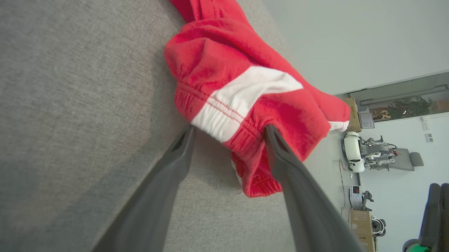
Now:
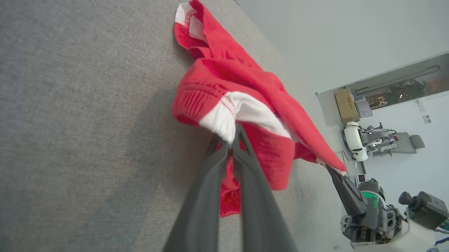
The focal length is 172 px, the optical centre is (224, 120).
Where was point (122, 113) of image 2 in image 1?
[41, 45]
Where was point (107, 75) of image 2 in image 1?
out of view
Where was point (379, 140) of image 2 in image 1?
[378, 154]
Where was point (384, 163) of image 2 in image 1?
[381, 177]
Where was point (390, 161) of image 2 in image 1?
[387, 175]
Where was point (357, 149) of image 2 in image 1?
[354, 160]
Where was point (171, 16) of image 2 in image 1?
out of view
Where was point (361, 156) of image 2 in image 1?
[358, 167]
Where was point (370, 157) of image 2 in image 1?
[367, 169]
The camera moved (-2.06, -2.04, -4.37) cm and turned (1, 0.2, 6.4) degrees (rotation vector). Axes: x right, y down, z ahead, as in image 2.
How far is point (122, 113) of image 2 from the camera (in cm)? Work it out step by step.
Same point in image 1: (41, 45)
Lens distortion: too large to triangulate
Depth by eye ≈ 12.3 cm
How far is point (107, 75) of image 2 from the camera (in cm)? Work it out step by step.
Same point in image 1: out of view, so can't triangulate
Depth by eye ≈ 12.0 cm
